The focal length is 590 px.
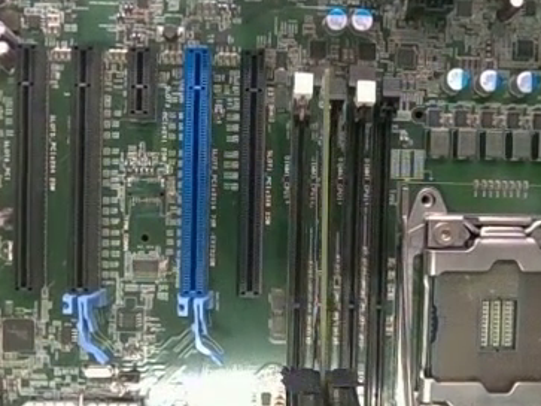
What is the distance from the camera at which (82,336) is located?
0.689 ft

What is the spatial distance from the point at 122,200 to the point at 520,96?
0.156 metres

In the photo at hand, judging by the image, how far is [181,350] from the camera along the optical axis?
0.225 meters

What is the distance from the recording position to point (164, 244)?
0.224 meters

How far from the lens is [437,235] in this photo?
0.710ft

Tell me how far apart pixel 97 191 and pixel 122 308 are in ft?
0.147

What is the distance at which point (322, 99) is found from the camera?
8.55 inches

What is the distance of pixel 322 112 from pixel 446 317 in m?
0.090

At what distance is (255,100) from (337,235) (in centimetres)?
5.9

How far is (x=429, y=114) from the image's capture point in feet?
0.725

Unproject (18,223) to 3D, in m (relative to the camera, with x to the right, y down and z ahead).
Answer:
(-0.091, 0.007, 0.217)

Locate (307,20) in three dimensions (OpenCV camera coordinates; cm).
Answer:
(1.4, -6.9, 22.1)

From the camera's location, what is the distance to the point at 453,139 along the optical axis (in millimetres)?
220

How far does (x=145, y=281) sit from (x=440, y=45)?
0.143m

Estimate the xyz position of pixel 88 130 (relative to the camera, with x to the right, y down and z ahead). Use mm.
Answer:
(-67, -27, 220)

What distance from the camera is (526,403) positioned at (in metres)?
0.219

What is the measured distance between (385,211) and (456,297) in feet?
0.140

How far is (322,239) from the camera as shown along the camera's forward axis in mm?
221
